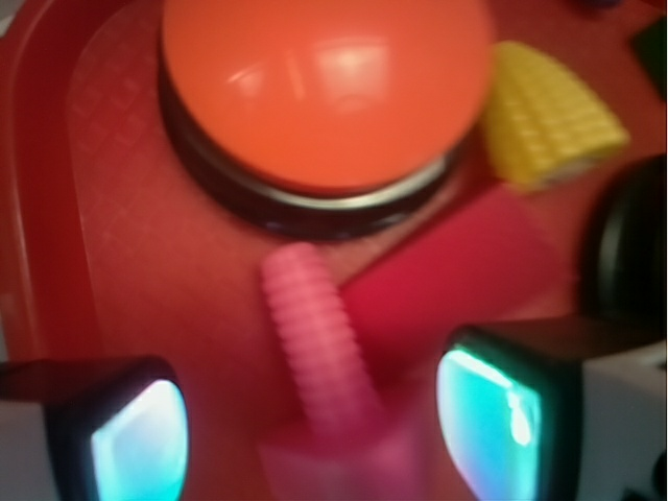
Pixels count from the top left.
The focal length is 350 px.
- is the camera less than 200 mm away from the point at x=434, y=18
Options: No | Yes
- Yes
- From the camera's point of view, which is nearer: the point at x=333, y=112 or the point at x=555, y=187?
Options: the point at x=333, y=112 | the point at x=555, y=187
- the point at x=333, y=112
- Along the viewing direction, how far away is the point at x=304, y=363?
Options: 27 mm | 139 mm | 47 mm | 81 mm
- 81 mm
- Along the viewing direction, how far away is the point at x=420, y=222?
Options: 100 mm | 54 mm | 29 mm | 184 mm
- 100 mm
